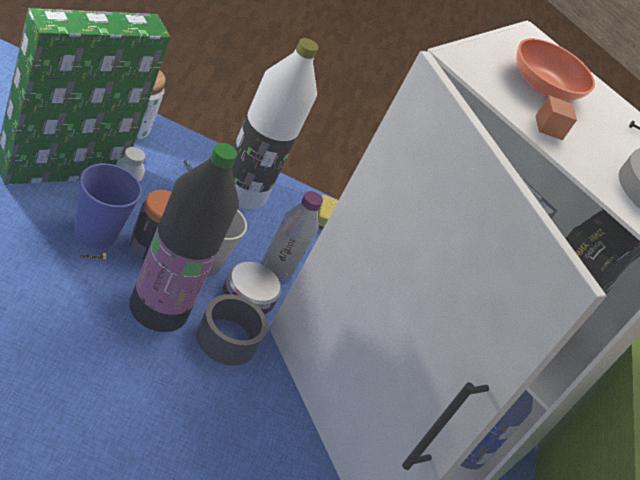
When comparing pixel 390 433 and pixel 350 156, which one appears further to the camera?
pixel 350 156

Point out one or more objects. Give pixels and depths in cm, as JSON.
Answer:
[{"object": "box", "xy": [78, 92], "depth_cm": 141.4}, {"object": "bottle", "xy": [293, 237], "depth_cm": 149.2}]

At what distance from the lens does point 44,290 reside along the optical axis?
137.8cm

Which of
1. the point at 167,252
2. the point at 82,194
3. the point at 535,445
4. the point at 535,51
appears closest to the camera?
the point at 535,51

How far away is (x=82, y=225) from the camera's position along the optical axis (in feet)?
4.72

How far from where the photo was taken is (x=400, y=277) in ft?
3.96

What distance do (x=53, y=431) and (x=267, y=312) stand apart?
15.40 inches

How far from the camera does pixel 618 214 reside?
106.8 cm

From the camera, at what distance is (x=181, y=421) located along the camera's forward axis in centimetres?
131.3

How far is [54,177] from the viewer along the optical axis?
1522mm

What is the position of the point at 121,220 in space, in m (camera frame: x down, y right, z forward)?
(-0.028, -0.287, 1.431)

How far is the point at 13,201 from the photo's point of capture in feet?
4.83

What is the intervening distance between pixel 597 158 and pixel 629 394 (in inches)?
14.00

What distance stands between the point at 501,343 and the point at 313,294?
1.230 feet

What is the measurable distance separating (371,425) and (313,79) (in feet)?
1.80

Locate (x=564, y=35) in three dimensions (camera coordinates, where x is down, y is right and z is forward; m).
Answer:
(-0.922, 1.102, 4.464)

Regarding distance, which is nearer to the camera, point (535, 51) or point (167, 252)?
point (535, 51)

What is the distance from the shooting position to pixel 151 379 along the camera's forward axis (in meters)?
1.34
